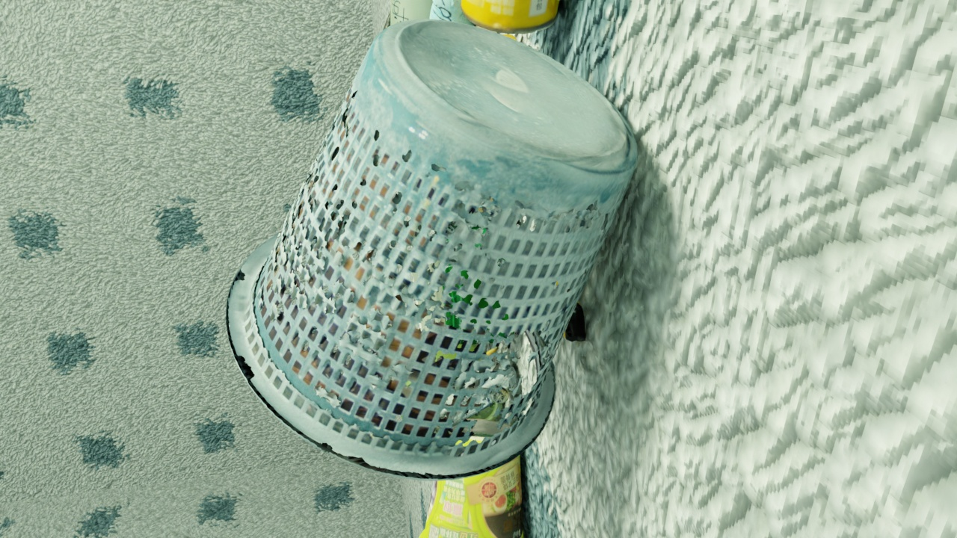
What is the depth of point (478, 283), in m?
0.646
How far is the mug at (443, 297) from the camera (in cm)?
80.4
